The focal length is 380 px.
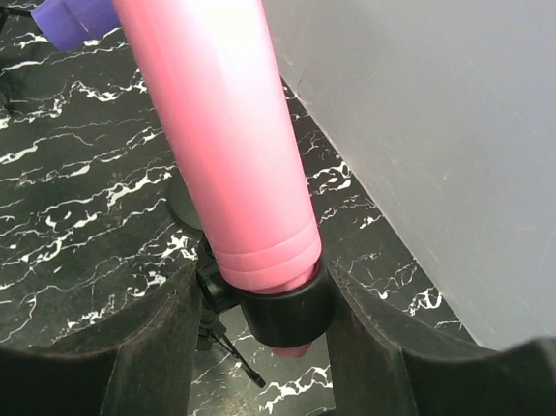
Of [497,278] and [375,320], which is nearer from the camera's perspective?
[375,320]

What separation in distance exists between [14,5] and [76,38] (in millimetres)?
518

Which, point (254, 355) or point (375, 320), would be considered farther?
point (254, 355)

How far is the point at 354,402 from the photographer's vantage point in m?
0.090

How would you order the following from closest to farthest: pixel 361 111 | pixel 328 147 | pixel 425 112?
1. pixel 425 112
2. pixel 361 111
3. pixel 328 147

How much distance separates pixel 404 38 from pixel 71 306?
0.476m

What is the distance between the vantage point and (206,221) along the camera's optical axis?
0.364 feet

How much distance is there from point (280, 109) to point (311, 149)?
0.481 m

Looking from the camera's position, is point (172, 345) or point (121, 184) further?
point (121, 184)

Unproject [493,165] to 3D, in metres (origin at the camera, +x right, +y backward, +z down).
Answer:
(0.219, -0.390, -0.043)

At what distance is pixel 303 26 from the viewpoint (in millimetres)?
542

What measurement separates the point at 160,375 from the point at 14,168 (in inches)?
19.98

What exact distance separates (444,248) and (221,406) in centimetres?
33.2

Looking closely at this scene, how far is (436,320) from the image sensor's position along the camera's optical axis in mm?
504

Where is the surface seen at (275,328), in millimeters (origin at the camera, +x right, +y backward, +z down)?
(-1, -116, 38)

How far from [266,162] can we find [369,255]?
44.8 cm

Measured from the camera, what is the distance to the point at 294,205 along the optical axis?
0.109m

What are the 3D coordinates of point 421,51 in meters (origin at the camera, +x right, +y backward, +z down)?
(0.151, -0.408, -0.165)

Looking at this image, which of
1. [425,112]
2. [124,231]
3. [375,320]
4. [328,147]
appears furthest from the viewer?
[328,147]

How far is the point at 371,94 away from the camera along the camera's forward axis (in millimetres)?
489

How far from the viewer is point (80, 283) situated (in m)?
0.431

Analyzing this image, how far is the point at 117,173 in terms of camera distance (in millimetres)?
498

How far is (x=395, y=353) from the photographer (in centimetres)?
6.4
